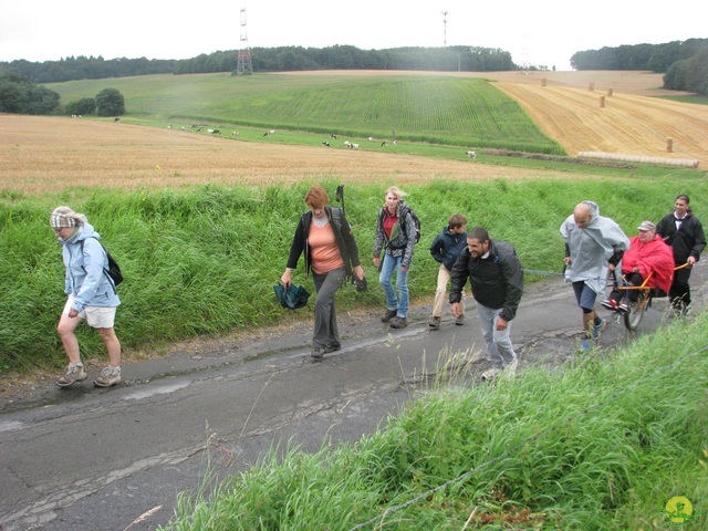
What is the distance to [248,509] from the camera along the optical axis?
3.46 metres

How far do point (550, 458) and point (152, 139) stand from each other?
121 ft

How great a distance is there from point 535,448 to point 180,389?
12.2 ft

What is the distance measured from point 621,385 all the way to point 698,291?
7.53 m

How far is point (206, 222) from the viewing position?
404 inches

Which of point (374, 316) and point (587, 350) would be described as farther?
point (374, 316)

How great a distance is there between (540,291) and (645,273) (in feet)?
10.4

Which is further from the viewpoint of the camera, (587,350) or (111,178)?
(111,178)

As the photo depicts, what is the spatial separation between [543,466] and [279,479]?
1691 millimetres

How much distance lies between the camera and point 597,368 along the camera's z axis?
18.5 ft

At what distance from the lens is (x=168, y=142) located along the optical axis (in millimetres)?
36250

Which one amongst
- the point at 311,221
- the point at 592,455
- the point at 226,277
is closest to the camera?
the point at 592,455

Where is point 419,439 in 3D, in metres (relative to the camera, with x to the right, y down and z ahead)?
(0.44, 1.16, 4.24)

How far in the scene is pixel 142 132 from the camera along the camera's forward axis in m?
45.4

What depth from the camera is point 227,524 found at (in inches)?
132

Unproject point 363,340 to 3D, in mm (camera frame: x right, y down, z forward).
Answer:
(126, 1000, 8555)

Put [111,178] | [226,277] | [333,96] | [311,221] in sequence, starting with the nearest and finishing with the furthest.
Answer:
[311,221] < [226,277] < [111,178] < [333,96]

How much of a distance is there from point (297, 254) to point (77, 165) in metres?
15.7

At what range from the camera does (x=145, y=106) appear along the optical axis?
75625 mm

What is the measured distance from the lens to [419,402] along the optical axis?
454cm

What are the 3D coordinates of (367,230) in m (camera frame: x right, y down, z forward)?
(0.27, -0.67, 12.34)

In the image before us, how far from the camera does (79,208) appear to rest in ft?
31.8
